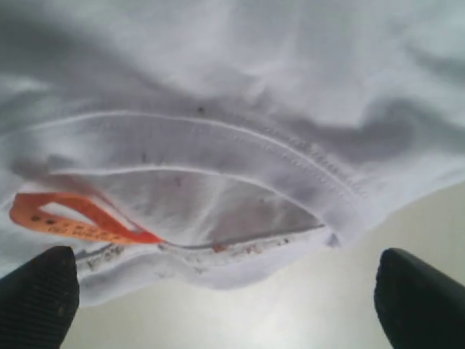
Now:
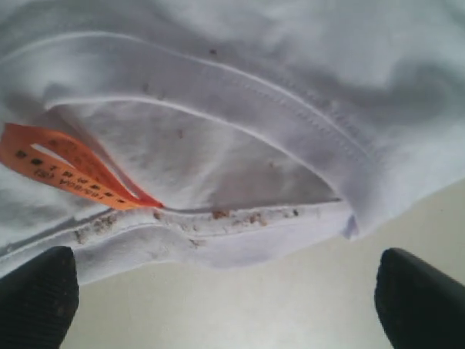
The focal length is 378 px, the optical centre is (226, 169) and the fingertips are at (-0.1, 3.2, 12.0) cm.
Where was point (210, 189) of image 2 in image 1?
[210, 228]
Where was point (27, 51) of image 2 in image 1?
[27, 132]
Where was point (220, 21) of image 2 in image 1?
[205, 81]
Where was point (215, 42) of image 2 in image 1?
[201, 100]
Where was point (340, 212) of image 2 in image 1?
[325, 234]
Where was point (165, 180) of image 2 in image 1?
[169, 224]
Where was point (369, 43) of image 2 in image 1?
[342, 89]
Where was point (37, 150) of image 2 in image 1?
[49, 212]
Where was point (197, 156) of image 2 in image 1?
[195, 202]
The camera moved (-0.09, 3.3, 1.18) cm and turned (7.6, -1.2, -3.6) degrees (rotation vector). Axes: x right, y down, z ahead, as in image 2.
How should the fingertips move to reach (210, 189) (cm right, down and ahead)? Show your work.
Match in image 1: (210, 228)
Lens distortion: small
With the camera's turn undone = (210, 228) rotated by (-7.6, 1.2, 3.6) degrees = (212, 280)
Disparity in y = 280 - 189 = 91 px
Pixels from centre = 280 - 169 = 111 px
Depth = (focal length * move down - pixels from centre * move ahead) / disparity = (378 * 3.3 - 111 * 1.18) / 91 = (1247.4 - 130.98) / 91 = 1116.42 / 91 = 12.3 cm
Right of the camera = (x - centre x) * depth / focal length = (210 - 226) * 12.3 / 378 = -0.5 cm
Down from the camera = (y - centre y) * depth / focal length = (189 - 169) * 12.3 / 378 = 0.7 cm
From the fingertips = (right, down, depth) - fingertips = (-0.5, 0.7, 12.3) - (-0.1, 3.2, 12.0) = (-0.4, -2.5, 0.3) cm
Between the fingers? no
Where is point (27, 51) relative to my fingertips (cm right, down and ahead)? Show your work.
Match in image 1: (27, 132)
Lens distortion: small
With the camera's turn undone = (27, 132) rotated by (-7.6, 1.2, 3.6) degrees = (39, 170)
Disparity in y = 170 - 51 = 119 px
Pixels from centre = 170 - 169 = 1 px
Depth = (focal length * move down - pixels from centre * move ahead) / disparity = (378 * 3.3 - 1 * 1.18) / 119 = (1247.4 - 1.18) / 119 = 1246.22 / 119 = 10.5 cm
Right of the camera = (x - centre x) * depth / focal length = (27 - 226) * 10.5 / 378 = -5.5 cm
Down from the camera = (y - centre y) * depth / focal length = (51 - 169) * 10.5 / 378 = -3.3 cm
From the fingertips = (right, down, depth) - fingertips = (-5.5, -3.3, 10.5) - (-0.1, 3.2, 12.0) = (-5.4, -6.5, -1.5) cm
Between the fingers? no
